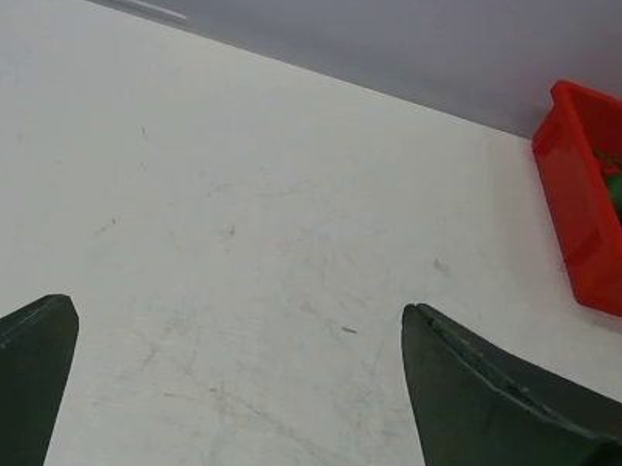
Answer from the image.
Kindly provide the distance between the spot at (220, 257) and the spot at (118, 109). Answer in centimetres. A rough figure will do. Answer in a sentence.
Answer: Going straight from the spot at (220, 257) to the spot at (118, 109) covers 19 centimetres.
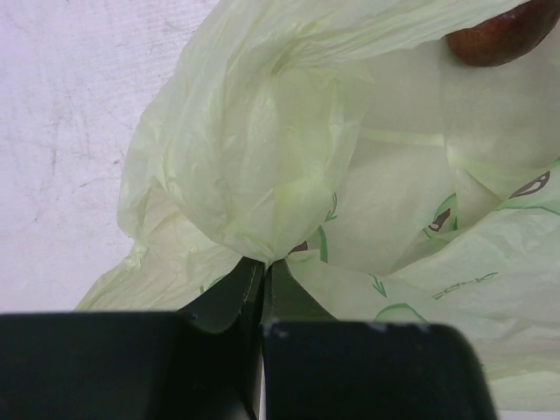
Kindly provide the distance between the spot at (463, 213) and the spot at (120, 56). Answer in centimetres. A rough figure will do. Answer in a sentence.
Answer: Going straight from the spot at (463, 213) to the spot at (120, 56) covers 28 centimetres.
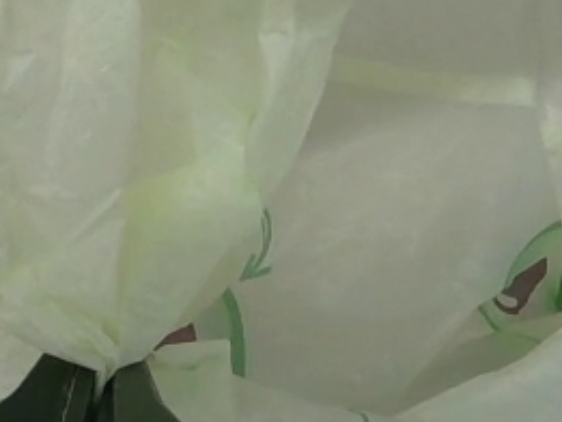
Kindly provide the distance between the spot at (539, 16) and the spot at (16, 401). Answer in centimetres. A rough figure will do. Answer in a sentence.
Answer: Going straight from the spot at (539, 16) to the spot at (16, 401) covers 22 centimetres.
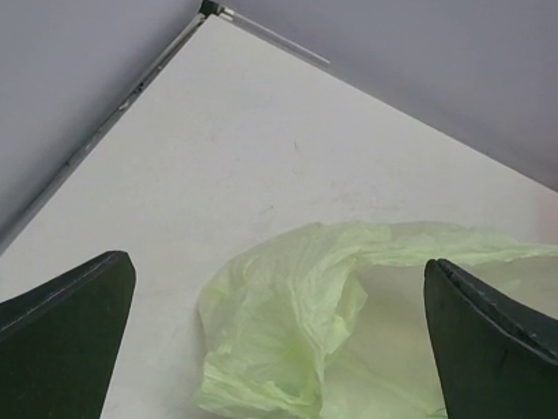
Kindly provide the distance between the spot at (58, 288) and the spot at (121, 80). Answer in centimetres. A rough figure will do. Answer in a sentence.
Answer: Going straight from the spot at (58, 288) to the spot at (121, 80) covers 56 centimetres.
